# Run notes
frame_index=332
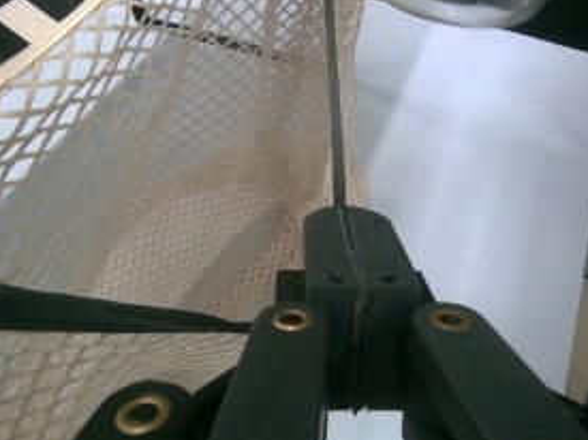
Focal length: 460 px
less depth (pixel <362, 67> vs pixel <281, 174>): pixel <281, 174>
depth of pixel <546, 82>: 39.2 centimeters
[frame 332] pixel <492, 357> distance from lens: 6.3 centimeters
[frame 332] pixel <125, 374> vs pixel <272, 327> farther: pixel <125, 374>
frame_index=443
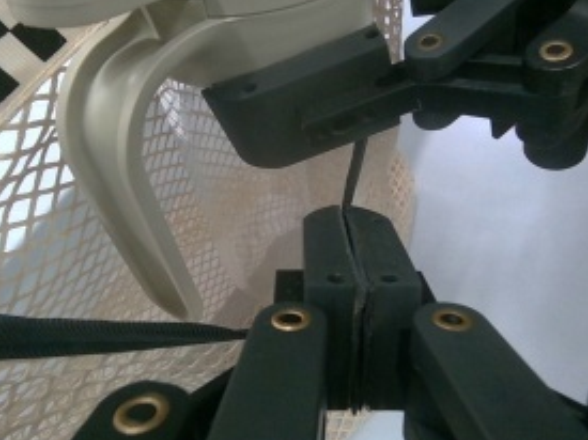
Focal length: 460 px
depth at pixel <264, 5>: 8.7 centimeters
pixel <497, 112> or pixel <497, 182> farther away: pixel <497, 182>
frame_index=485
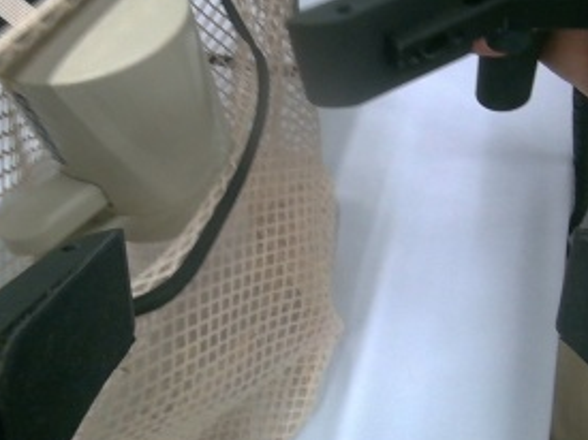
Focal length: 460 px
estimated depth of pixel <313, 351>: 24.8 centimeters
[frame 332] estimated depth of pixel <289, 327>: 7.0 centimeters
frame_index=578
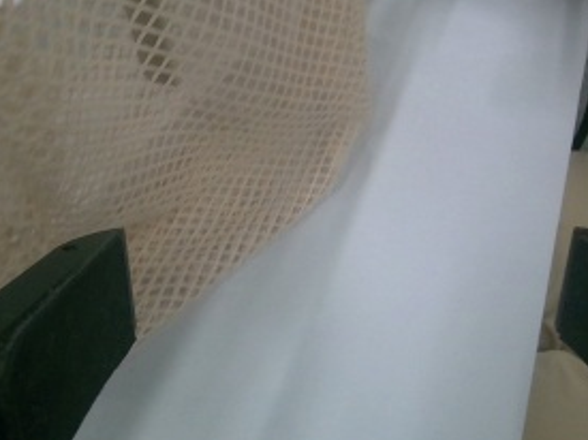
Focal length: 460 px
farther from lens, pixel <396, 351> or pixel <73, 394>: pixel <396, 351>
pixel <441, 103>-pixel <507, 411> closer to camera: pixel <507, 411>
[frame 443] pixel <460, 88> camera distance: 8.8 centimeters
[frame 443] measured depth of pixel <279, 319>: 7.4 centimeters
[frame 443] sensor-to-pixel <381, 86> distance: 9.3 centimeters
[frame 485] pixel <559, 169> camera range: 32.1 centimeters
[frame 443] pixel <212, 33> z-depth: 8.9 centimeters
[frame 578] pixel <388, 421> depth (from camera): 18.1 centimeters
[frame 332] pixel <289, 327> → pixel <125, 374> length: 20.1 centimeters
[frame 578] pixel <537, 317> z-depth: 20.9 centimeters
